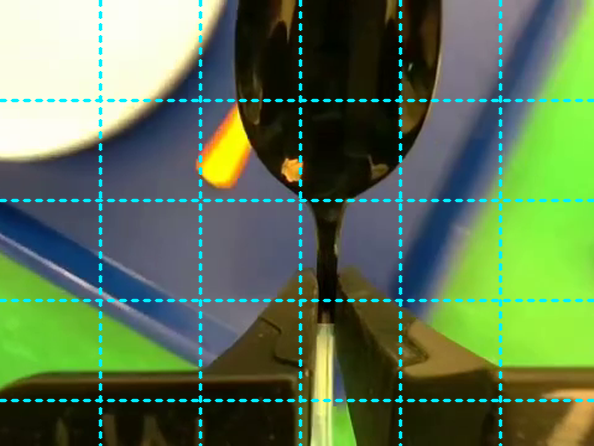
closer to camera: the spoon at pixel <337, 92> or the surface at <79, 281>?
the spoon at pixel <337, 92>
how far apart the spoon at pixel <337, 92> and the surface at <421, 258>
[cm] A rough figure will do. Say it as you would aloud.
fourteen centimetres
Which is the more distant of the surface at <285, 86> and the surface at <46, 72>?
the surface at <46, 72>
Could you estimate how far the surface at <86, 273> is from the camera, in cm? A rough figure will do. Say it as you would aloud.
twenty-four centimetres
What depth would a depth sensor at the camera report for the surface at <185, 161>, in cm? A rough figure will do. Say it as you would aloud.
twenty-three centimetres
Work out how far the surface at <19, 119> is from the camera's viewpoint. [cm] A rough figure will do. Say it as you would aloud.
twenty-four centimetres
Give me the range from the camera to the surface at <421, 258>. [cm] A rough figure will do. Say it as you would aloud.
twenty-one centimetres
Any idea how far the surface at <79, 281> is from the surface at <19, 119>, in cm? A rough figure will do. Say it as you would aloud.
ten centimetres
